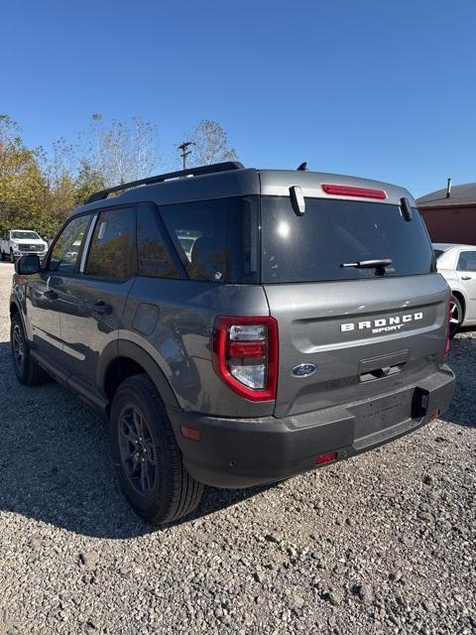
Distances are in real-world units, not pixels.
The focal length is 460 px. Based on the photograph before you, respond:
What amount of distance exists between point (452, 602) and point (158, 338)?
187 centimetres

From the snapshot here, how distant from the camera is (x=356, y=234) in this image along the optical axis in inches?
100

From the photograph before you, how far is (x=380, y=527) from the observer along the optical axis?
265 centimetres

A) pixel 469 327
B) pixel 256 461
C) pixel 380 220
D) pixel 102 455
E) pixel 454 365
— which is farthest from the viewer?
pixel 469 327

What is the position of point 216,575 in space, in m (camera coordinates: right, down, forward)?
(-0.11, 1.29, 2.29)

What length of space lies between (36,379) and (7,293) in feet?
28.6

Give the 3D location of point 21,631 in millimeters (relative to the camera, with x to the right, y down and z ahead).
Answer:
(-927, 1343, 1970)

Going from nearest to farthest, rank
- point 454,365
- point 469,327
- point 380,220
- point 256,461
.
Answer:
point 256,461 → point 380,220 → point 454,365 → point 469,327

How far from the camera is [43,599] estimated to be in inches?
84.1

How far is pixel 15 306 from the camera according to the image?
17.1 ft

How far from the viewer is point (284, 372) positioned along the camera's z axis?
2105mm

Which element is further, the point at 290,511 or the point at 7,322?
the point at 7,322

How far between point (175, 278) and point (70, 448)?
6.27ft

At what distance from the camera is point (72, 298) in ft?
11.6

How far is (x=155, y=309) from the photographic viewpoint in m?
2.49

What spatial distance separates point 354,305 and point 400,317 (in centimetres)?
41

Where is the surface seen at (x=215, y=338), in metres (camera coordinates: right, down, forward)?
(-0.10, 0.10, 2.07)

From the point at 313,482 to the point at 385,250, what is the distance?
1608mm

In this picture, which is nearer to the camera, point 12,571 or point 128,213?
point 12,571

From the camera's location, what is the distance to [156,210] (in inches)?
106

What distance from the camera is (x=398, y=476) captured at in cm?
319

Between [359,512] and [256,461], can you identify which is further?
[359,512]

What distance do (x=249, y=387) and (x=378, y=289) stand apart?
3.03 ft
